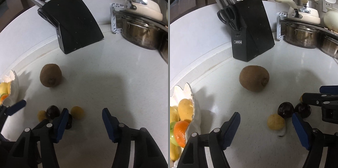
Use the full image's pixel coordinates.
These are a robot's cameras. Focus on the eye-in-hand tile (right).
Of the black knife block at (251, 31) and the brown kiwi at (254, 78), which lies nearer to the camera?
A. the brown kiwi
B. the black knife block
A.
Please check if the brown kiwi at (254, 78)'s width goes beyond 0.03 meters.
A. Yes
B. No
A.
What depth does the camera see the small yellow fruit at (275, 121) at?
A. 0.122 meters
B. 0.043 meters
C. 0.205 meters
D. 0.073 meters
A.
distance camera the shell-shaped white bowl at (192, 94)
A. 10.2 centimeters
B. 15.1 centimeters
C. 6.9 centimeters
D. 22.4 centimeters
A.
